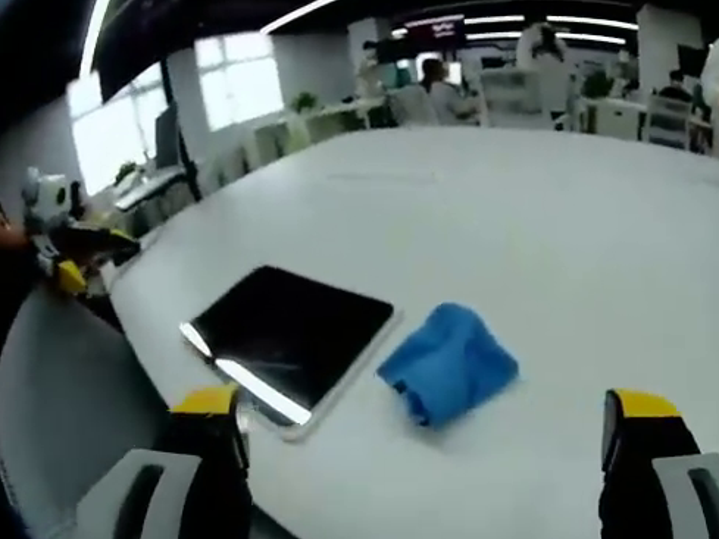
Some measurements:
Q1. How big is the depth gap between the point at (318, 58) and the point at (166, 381)?
A) 132 centimetres
B) 261 centimetres
C) 67 centimetres
D) 515 centimetres
A1. D

Q2. Tell me how far into the scene the point at (452, 90) sits, measured from the camera.
A) 110 centimetres
B) 208 centimetres
A2. B

Q3. What's the length of the vector from the point at (452, 90) to the point at (566, 301)?
A) 503 centimetres
B) 239 centimetres
A3. B

